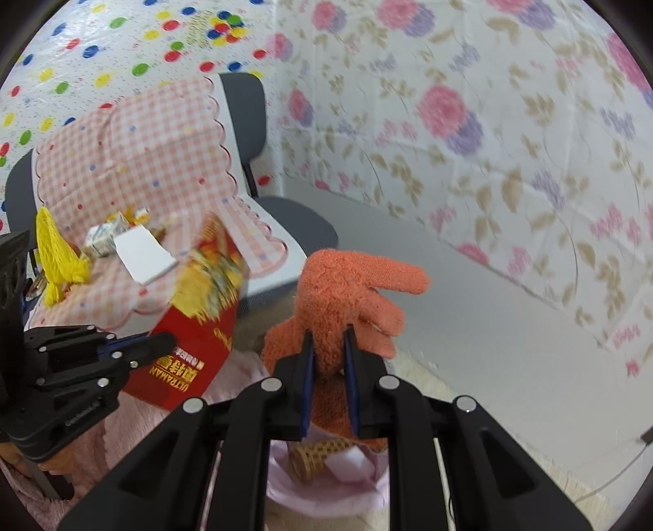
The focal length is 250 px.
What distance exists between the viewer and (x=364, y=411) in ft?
0.224

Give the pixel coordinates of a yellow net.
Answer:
(57, 257)

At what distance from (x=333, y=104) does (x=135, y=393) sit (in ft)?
2.385

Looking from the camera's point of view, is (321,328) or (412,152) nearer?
(321,328)

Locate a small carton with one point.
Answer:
(102, 239)

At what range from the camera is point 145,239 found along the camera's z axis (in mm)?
368

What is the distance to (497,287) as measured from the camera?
0.431m

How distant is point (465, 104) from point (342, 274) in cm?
44.4

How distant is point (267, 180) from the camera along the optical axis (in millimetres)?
901

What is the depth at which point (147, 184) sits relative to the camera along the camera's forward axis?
0.456 metres

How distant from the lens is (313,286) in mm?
127

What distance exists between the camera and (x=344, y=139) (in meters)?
0.604

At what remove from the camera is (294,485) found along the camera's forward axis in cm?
33.1

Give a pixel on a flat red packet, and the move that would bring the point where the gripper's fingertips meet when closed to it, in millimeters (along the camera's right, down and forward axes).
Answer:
[192,327], offset (-104, 3, 43)

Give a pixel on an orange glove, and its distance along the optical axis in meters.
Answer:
(347, 294), 0.127 meters

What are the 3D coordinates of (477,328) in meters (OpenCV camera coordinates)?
(0.356, 0.124, 0.504)

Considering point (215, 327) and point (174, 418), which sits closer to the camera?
point (174, 418)

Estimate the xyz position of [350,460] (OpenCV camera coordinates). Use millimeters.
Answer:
(45, 339, 371)

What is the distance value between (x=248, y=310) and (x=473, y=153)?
463 mm

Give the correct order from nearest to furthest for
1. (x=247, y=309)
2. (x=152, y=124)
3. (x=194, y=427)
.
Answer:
(x=194, y=427) < (x=247, y=309) < (x=152, y=124)

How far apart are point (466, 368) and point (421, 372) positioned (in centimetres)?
16.1
